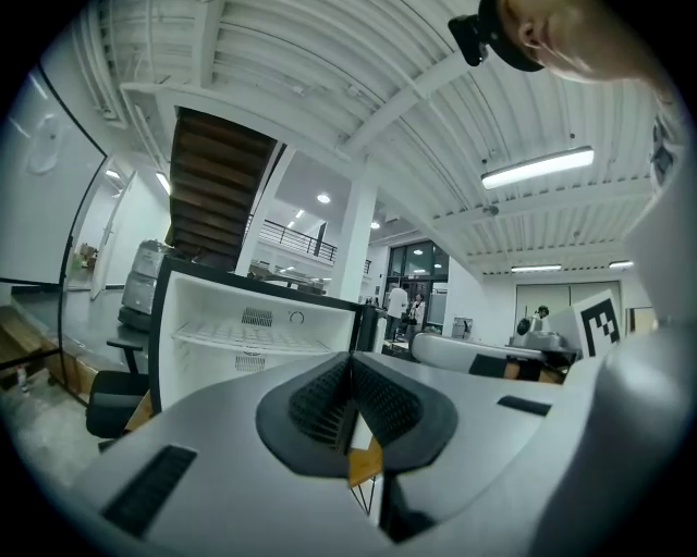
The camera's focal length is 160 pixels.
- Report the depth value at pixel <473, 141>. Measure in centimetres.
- approximately 110.9 cm
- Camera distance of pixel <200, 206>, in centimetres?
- approximately 165.7 cm
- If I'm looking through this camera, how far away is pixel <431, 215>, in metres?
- approximately 2.482 m
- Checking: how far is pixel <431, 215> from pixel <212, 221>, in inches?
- approximately 131.8 in
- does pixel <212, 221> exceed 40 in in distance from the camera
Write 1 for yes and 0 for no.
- 1
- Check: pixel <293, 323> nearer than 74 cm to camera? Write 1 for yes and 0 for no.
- 1
